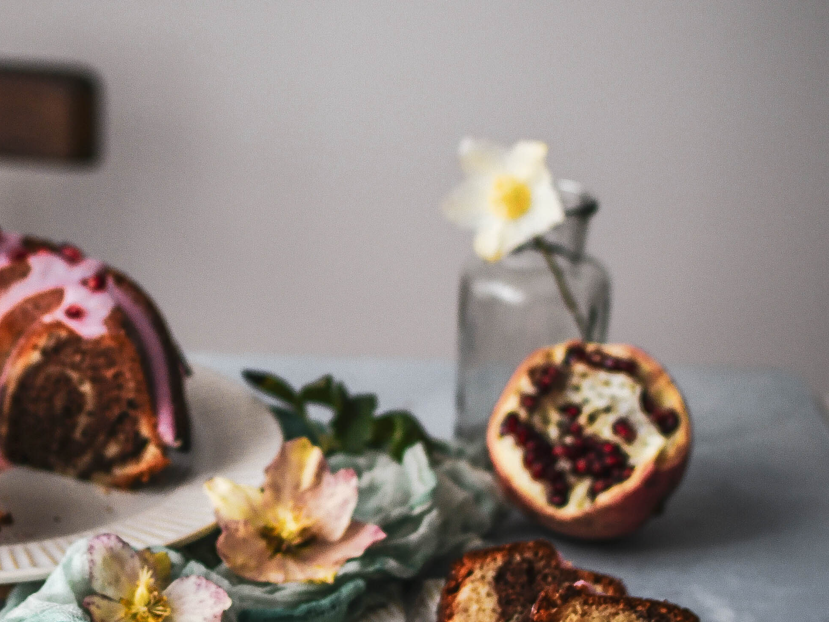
1. In the real world, how long is the clear glass bottle? Report lengths in m.
0.144
2. Width across the clear glass bottle, please. Report lengths in m.
0.081
